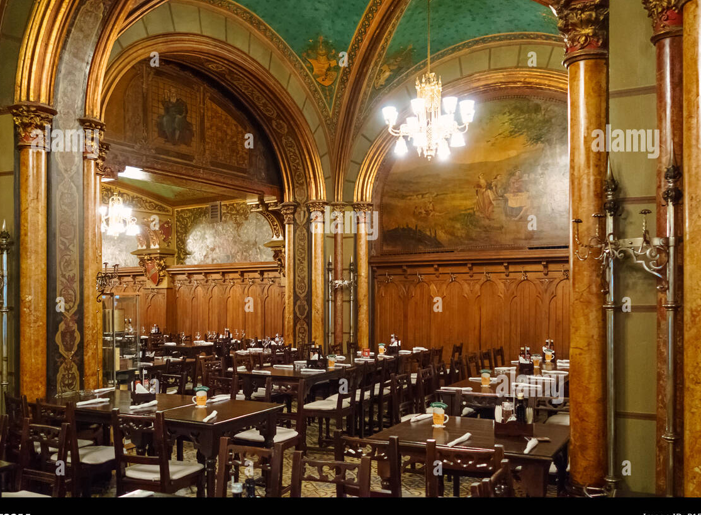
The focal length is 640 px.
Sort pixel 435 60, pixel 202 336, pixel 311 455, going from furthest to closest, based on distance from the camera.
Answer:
pixel 202 336 > pixel 435 60 > pixel 311 455

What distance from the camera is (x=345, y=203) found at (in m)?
13.8

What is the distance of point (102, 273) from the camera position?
7.46m

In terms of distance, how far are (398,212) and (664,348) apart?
36.9 ft

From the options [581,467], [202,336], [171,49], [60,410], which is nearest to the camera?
[581,467]

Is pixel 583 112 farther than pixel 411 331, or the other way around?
pixel 411 331

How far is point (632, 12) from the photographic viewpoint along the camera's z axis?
4124 mm

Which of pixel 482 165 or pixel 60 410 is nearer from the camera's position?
pixel 60 410

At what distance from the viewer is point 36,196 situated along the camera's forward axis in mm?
6702

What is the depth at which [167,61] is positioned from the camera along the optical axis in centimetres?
1147

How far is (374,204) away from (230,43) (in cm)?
514

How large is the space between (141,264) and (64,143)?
11.8 meters

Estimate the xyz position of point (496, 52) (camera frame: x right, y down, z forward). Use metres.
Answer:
(2.88, -4.06, 12.75)

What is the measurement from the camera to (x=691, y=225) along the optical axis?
10.8ft

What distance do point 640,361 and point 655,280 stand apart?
51cm

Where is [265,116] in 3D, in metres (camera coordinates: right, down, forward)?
(-1.72, -2.86, 12.97)

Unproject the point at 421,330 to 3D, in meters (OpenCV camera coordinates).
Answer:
(1.60, 1.64, 14.51)

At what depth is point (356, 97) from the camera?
42.7 ft

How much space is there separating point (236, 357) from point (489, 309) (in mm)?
6491

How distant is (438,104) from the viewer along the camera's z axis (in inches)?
354

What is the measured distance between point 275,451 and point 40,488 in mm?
3122

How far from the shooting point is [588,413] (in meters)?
4.18

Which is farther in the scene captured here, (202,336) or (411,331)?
(202,336)
